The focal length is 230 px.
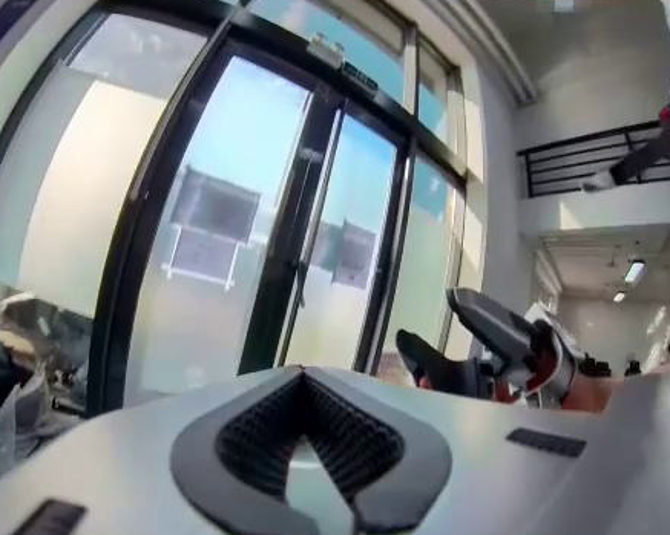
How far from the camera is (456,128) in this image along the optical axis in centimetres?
227.3

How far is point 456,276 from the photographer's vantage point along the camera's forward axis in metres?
2.134

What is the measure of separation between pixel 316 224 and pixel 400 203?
0.725 meters

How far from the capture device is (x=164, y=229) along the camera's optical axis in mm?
918

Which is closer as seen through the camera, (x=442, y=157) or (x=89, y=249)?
(x=89, y=249)

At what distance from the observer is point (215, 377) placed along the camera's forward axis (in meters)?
1.056

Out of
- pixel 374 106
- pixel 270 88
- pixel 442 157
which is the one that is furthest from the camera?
pixel 442 157

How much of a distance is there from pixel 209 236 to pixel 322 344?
0.898 metres

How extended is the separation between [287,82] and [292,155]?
53.6cm

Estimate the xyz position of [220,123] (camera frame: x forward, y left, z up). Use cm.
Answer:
(102.2, 60.0, 78.1)

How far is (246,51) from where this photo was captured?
1.045 m

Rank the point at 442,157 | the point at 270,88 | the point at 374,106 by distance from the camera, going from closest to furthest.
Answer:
1. the point at 270,88
2. the point at 374,106
3. the point at 442,157

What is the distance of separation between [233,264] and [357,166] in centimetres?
103.3

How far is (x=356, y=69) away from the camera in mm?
1414

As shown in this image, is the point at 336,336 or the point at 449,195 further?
the point at 449,195

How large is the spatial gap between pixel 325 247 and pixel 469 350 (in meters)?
1.617

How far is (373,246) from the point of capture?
157.9 cm

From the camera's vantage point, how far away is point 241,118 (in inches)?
42.71

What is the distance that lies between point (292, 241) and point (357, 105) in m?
1.161

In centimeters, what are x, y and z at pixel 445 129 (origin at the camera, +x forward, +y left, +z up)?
(225.2, -125.6, 150.2)

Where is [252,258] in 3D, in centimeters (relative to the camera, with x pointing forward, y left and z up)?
(115.6, 43.1, 4.7)

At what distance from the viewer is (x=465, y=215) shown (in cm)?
219.6

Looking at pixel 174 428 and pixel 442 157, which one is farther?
pixel 442 157
